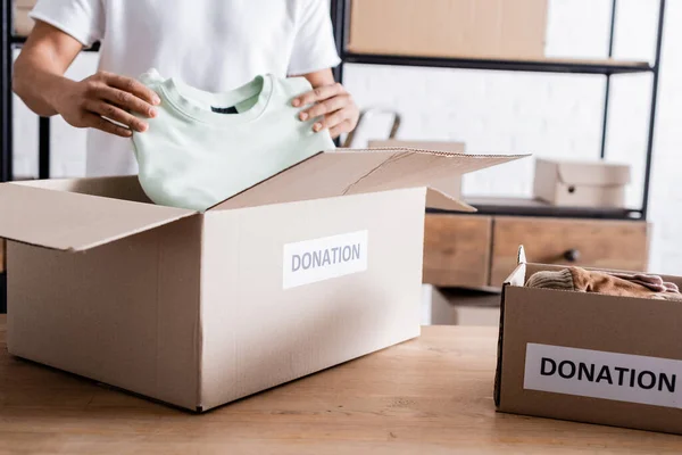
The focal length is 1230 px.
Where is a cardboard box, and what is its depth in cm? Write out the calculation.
Position in the image: (581, 183)
Edge pixels: (534, 181), (626, 184)
Apparent size = sqrt((626 - 534)**2 + (184 - 181)**2) = 92 px
Actual size ~ 28.2 cm
Distance = focal length * actual size / apparent size = 1230 * 28.2 / 92 = 377.0 cm
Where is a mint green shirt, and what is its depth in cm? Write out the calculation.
Position in the image: (222, 140)
Edge pixels: (138, 160), (313, 120)
Apparent size = sqrt((313 - 138)**2 + (160 - 120)**2) = 180 px
Actual size ~ 31.0 cm
Distance = focal length * actual size / apparent size = 1230 * 31.0 / 180 = 211.8 cm
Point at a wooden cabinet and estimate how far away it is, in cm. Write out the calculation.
Position in the image: (538, 237)
Edge pixels: (424, 250), (647, 241)
Apparent size = sqrt((647 - 424)**2 + (250 - 241)**2) = 223 px
Actual size ~ 67.3 cm
Distance = focal length * actual size / apparent size = 1230 * 67.3 / 223 = 371.2 cm
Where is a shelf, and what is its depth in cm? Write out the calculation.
Position in the image: (505, 65)
Edge pixels: (343, 58), (653, 67)
Apparent size = sqrt((653 - 343)**2 + (67 - 58)**2) = 310 px
Actual size ~ 94.4 cm
Distance = focal length * actual size / apparent size = 1230 * 94.4 / 310 = 374.6 cm
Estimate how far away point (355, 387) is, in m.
1.972
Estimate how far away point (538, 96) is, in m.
4.458
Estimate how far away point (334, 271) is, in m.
2.013
